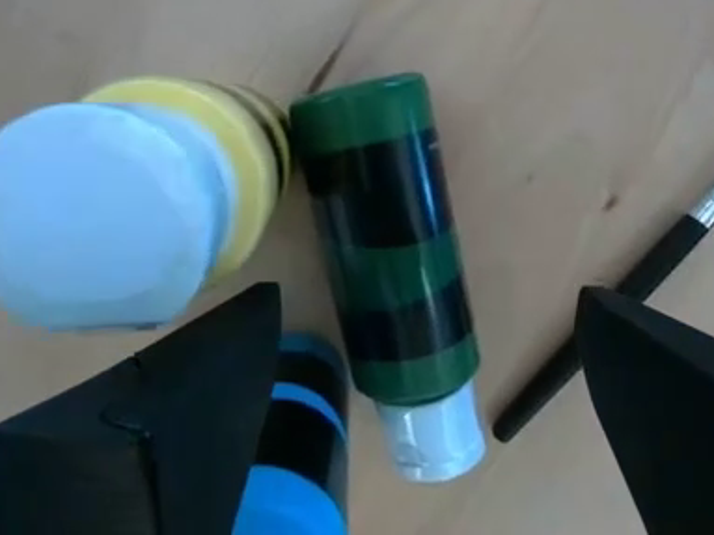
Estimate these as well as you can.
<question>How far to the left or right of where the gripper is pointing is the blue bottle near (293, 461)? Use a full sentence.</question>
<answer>Centering the tool tip on the blue bottle near (293, 461) calls for a sideways translation of 2.5 cm to the left.</answer>
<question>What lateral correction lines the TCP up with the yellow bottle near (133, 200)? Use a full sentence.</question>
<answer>Measured left/right from the fingertips, the yellow bottle near (133, 200) sits 3.6 cm to the left.</answer>
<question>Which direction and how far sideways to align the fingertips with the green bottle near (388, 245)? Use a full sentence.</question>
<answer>To be in line with the green bottle near (388, 245), the fingertips should slide 0.6 cm to the left.</answer>
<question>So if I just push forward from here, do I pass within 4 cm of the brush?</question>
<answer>No</answer>
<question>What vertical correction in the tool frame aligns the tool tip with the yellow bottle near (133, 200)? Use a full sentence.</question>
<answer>Seen from the wrist camera, the yellow bottle near (133, 200) sits off the gripper axis vertically, at 3.4 cm up.</answer>
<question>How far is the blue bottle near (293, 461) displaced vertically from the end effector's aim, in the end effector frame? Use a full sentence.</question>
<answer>In the gripper's frame, the blue bottle near (293, 461) sits relative to its pointing line, up or down, at 2.9 cm down.</answer>
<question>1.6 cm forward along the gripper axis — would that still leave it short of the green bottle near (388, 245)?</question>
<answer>Yes</answer>
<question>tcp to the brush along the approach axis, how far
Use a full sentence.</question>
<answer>The gripper's remaining advance to be level with the brush is 5.7 cm.</answer>
